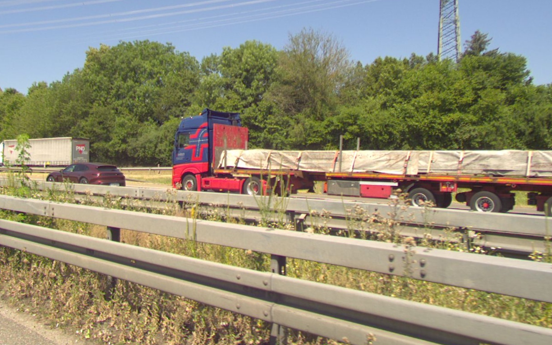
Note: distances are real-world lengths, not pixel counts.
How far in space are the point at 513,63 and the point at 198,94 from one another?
3587cm

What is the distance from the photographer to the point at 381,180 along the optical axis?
52.5 ft

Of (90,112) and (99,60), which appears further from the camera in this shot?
(99,60)

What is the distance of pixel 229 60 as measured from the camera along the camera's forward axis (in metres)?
54.2

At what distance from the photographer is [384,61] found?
4855 centimetres

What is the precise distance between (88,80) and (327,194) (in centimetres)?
5429

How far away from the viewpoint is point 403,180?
15.7 meters

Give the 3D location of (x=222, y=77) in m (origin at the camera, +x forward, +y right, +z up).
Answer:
(56.93, -6.95, 11.82)

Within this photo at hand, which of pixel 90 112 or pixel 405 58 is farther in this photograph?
pixel 90 112

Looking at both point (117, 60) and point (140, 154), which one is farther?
point (117, 60)

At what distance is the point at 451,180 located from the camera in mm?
14664

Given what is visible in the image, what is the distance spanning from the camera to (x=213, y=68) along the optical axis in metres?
58.9

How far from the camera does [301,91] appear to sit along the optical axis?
48.9 metres

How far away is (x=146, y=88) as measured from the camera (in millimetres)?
57518

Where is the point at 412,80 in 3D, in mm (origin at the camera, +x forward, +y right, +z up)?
(43852, 12577, 8412)

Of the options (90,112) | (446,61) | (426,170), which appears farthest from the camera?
(90,112)

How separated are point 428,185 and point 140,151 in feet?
148

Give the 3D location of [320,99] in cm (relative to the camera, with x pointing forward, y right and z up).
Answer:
(4742, 455, 740)

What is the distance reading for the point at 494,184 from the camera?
47.7 ft

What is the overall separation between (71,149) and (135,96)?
13779mm

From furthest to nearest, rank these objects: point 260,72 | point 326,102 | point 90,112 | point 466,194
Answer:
point 90,112, point 260,72, point 326,102, point 466,194

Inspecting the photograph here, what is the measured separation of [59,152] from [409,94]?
38.2 metres

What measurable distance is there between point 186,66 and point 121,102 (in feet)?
38.6
